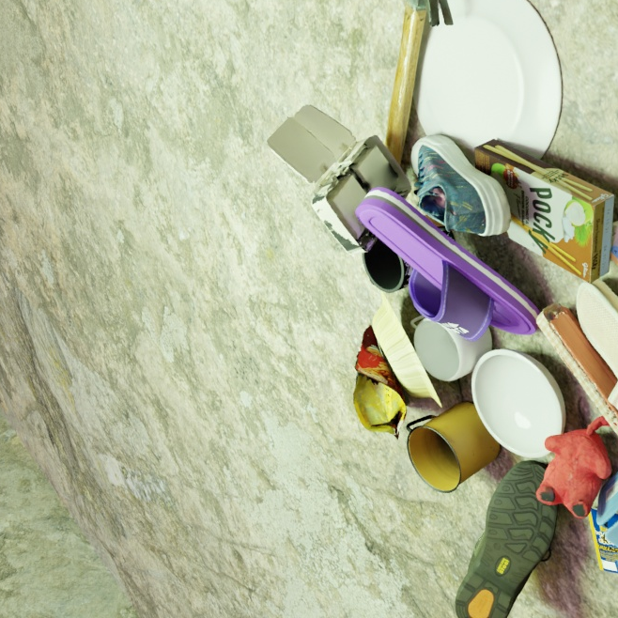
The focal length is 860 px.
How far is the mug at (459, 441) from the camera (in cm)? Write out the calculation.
Edge pixels: (414, 468), (483, 424)
True span across the view ≈ 11.6 cm
Apparent span = sqrt((483 - 414)^2 + (468 - 424)^2) = 82 px
Depth = focal length * true span / apparent span = 860 * 11.6 / 82 = 121.7 cm
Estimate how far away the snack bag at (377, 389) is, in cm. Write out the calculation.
Edge pixels: (372, 326), (372, 431)
True span across the view ≈ 15.2 cm
Apparent span = 431 - 326 = 105 px
Depth = focal length * true span / apparent span = 860 * 15.2 / 105 = 124.5 cm
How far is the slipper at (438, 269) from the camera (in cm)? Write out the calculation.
Edge pixels: (364, 197), (533, 333)
True span across the view ≈ 26.5 cm
Apparent span = sqrt((533 - 364)^2 + (333 - 197)^2) = 217 px
Depth = focal length * true span / apparent span = 860 * 26.5 / 217 = 105.0 cm
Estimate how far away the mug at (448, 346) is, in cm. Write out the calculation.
Edge pixels: (414, 347), (492, 347)
True span across the view ≈ 10.7 cm
Apparent span = 492 - 414 = 78 px
Depth = focal length * true span / apparent span = 860 * 10.7 / 78 = 118.0 cm
